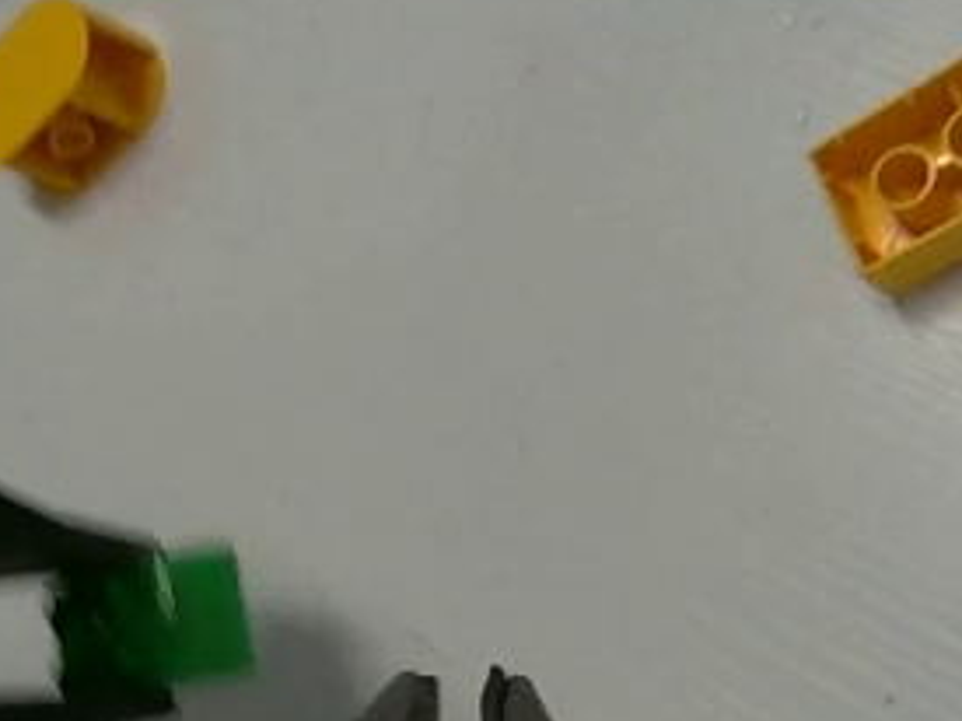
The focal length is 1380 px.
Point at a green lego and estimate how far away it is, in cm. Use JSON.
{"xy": [155, 621], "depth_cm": 32.4}
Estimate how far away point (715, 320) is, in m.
0.322
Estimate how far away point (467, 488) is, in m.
0.354
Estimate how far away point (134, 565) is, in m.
0.325
